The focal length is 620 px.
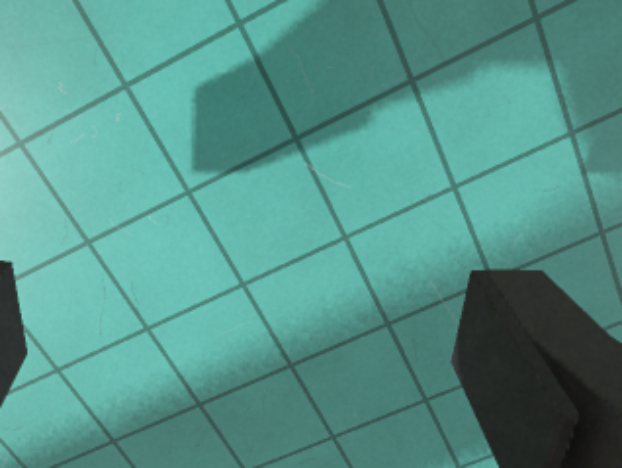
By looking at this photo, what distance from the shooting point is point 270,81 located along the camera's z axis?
0.438 feet

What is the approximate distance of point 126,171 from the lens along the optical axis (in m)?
0.138

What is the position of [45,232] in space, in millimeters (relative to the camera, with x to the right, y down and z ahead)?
(-63, -1, 141)

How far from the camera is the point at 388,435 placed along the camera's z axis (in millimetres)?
179

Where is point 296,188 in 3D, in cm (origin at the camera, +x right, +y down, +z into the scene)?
(-0.4, -1.1, 14.5)

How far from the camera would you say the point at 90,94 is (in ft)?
0.426

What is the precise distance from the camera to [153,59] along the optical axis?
0.422 feet

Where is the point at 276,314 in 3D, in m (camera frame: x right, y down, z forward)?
(-0.009, 0.020, 0.158)

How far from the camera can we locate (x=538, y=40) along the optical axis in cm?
13.7

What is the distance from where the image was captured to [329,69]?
13.4 cm

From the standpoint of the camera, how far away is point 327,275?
155mm

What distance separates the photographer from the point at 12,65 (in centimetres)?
12.5
